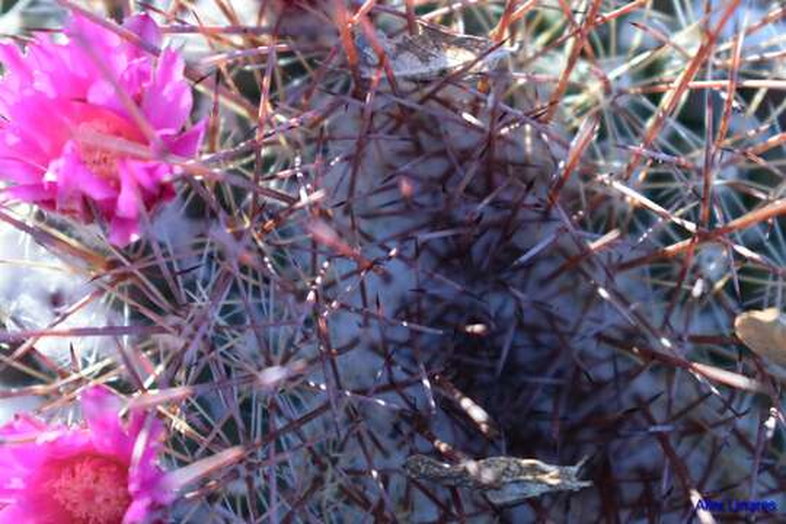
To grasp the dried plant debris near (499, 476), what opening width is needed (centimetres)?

0.5 cm

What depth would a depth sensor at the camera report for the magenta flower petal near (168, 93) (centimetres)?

15.2 cm

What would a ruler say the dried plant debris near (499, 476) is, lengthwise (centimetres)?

1.9 cm

